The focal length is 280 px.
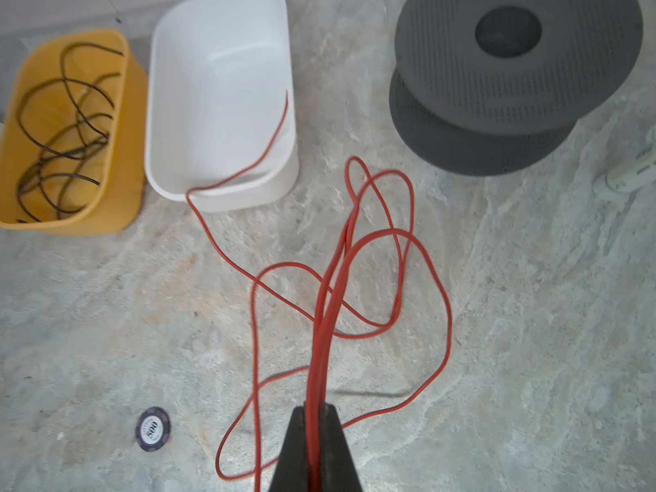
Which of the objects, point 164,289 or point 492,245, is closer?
point 492,245

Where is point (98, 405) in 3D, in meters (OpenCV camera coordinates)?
(-0.263, 0.170, 0.293)

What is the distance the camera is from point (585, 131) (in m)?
0.305

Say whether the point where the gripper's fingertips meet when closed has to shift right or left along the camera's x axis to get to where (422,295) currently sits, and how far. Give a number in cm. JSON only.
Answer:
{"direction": "right", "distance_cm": 10.0}

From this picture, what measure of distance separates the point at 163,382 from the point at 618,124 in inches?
21.28

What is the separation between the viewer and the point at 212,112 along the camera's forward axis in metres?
0.376

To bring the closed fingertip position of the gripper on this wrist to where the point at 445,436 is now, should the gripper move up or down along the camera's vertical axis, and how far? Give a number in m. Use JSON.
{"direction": "down", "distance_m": 0.106}

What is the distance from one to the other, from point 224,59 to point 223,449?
1.495ft

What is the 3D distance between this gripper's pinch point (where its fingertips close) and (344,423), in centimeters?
20.0

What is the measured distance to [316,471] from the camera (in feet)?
0.217

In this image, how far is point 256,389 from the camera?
0.277 m

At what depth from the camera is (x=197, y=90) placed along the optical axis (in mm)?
382

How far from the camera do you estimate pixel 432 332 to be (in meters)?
0.271

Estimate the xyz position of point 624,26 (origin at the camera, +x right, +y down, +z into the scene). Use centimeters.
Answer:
(24.5, -16.9, 25.5)

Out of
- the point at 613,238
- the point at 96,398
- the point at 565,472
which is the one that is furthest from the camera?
the point at 96,398

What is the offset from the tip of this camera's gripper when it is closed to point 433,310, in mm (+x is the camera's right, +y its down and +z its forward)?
(110, 5, 186)

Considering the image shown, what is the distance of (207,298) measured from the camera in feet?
1.018

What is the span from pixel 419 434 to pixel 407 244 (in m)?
0.170

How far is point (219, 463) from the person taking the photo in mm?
262

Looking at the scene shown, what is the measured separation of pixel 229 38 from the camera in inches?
15.13

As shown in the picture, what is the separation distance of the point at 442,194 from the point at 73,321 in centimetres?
46.1

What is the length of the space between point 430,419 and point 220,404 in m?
0.210

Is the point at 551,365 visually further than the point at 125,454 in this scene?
No

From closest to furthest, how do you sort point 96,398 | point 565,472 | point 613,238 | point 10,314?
point 565,472, point 613,238, point 96,398, point 10,314

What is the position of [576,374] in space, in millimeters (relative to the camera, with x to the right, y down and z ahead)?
(220, 107, 248)

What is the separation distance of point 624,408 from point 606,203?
6.86 inches

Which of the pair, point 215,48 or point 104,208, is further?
point 215,48
